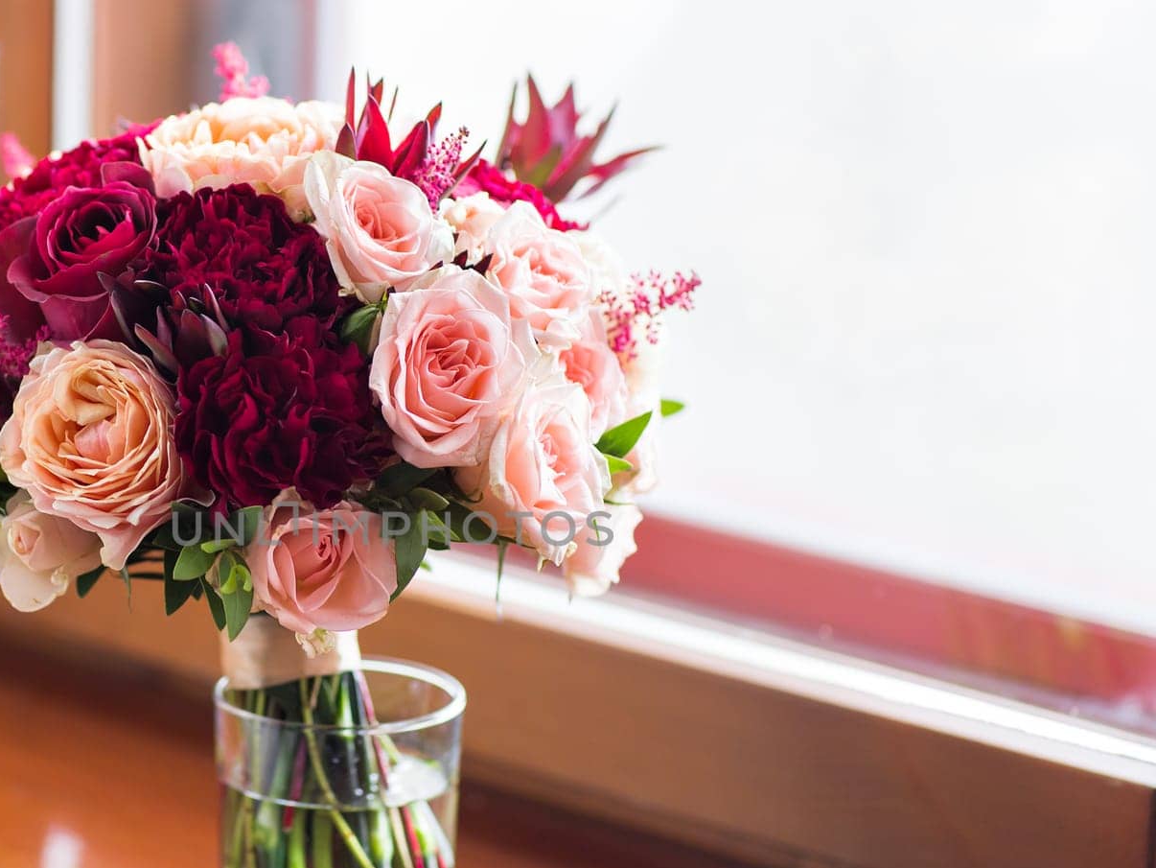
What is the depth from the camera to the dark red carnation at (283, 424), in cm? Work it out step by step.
Edge pixels: (176, 435), (387, 435)
Physical size across the view ≈ 6.8 cm
Size in pixels = 387 - 176 = 211 px
Focal length ≈ 3700 px
Depth = focal length · physical size / size in pixels = 3700 · 6.8 / 211 = 119.2 cm
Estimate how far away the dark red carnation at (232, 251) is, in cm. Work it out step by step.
Edge pixels: (144, 277), (336, 278)
Physical size across the view ≈ 6.3 cm
Size in pixels = √((336 - 144)² + (278 - 277)²) = 192 px
Depth = focal length · physical size / size in pixels = 3700 · 6.3 / 192 = 121.4 cm
